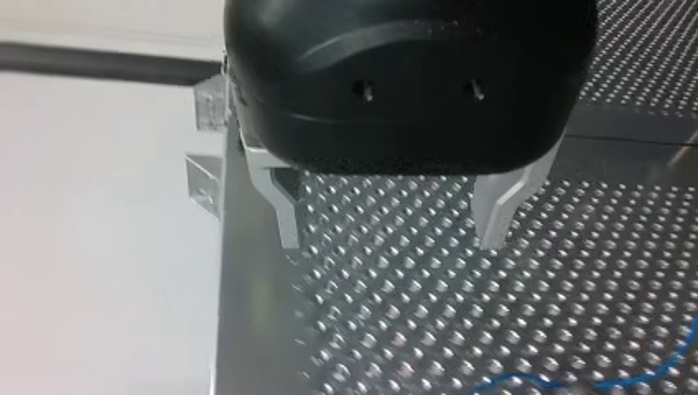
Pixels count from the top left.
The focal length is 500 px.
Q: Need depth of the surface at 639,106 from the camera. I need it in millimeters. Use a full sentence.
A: The photo places the surface at 639,106 at a depth of 583 millimetres.
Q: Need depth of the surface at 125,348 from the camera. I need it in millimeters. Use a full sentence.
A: The photo places the surface at 125,348 at a depth of 340 millimetres.
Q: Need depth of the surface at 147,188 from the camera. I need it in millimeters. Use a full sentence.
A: The photo places the surface at 147,188 at a depth of 431 millimetres.
